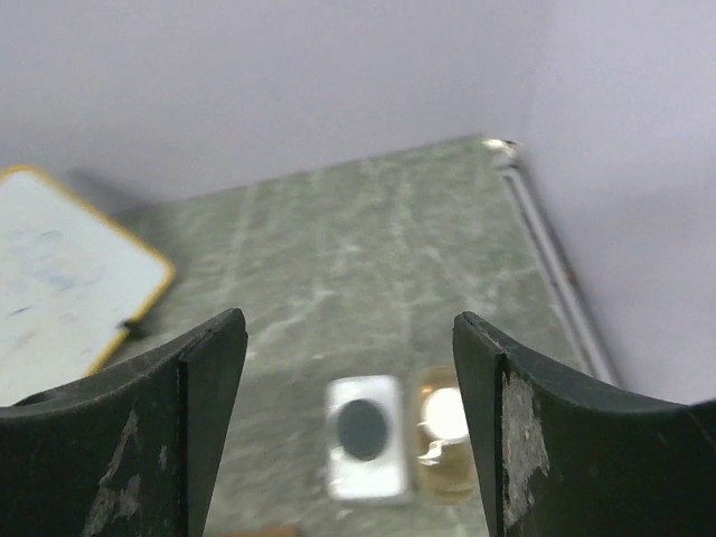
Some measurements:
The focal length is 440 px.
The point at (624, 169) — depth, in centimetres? 38 cm.
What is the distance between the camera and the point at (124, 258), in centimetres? 51 cm.
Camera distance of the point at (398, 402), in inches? 11 in.
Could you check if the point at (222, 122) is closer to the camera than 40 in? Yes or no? Yes.
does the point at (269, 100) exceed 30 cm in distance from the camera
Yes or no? Yes.
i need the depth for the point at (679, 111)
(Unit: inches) 12 in.
